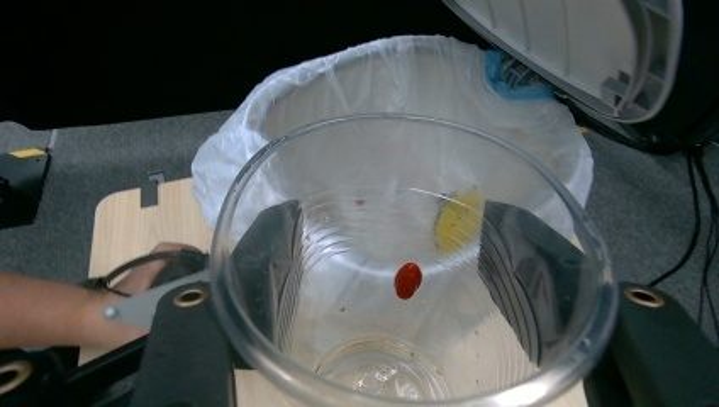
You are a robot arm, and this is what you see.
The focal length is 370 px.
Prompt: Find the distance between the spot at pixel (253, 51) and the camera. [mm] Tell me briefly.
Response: From where the picture was taken, the spot at pixel (253, 51) is about 1007 mm away.

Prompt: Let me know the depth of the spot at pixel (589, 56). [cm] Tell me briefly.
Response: Along the camera's viewing axis, the spot at pixel (589, 56) is 19.8 cm out.

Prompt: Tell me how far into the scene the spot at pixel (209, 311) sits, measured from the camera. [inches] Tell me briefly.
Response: The distance between the lens and the spot at pixel (209, 311) is 2.6 in.

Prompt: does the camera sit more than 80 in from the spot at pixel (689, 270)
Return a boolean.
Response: false

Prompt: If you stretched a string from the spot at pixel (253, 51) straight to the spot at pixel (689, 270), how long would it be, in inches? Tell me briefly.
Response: distance from the spot at pixel (253, 51) to the spot at pixel (689, 270) is roughly 59.0 in

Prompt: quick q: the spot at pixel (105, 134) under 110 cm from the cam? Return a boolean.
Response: false

